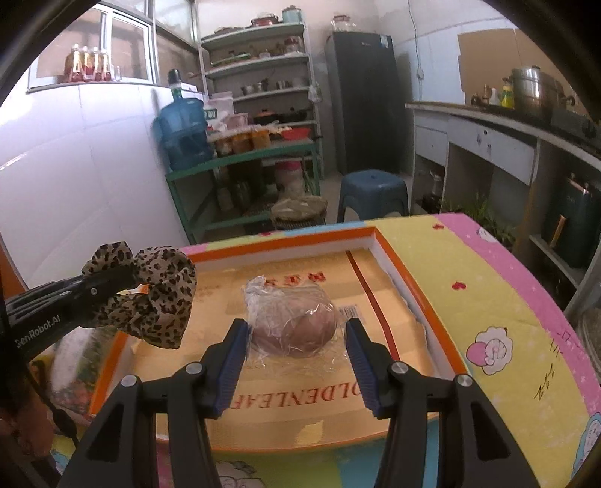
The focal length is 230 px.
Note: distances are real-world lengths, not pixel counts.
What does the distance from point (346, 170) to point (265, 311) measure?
217.7 cm

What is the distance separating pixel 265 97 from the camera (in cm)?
185.9

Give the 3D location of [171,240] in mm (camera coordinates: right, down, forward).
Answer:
(-669, -115, 1097)

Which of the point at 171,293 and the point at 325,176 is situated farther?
the point at 325,176

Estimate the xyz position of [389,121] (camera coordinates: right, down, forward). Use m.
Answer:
(0.860, -1.315, 1.732)

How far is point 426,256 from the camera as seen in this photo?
0.272 meters

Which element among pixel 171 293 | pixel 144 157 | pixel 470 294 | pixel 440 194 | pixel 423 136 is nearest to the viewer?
pixel 171 293

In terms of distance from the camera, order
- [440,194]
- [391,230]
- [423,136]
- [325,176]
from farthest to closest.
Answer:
[325,176] → [440,194] → [423,136] → [391,230]

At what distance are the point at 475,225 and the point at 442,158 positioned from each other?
82.0cm

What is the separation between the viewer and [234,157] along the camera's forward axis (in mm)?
1050

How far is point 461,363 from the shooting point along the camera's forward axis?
122mm

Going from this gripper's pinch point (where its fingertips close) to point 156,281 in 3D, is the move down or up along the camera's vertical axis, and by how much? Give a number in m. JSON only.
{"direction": "up", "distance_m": 0.022}

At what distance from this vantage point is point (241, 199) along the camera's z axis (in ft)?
5.883

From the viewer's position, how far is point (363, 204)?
0.950 m

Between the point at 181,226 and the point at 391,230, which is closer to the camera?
the point at 391,230

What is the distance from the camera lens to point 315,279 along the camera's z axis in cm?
25.9

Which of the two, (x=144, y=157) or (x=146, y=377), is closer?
(x=146, y=377)

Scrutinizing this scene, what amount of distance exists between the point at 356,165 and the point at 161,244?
178.6cm

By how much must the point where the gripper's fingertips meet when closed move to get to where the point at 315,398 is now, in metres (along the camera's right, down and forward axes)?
(0.012, 0.065, 0.020)

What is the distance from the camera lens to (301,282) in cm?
25.9

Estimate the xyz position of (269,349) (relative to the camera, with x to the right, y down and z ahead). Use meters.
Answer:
(-0.014, 0.044, 0.109)

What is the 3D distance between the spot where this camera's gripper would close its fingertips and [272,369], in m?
0.070

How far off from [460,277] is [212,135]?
51.03 inches

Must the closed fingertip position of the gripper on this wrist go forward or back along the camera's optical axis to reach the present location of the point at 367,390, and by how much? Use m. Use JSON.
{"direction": "back", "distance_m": 0.053}

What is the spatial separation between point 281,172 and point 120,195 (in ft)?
4.022

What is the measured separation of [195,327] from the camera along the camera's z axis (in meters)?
0.217

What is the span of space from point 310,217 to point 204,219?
0.970 meters
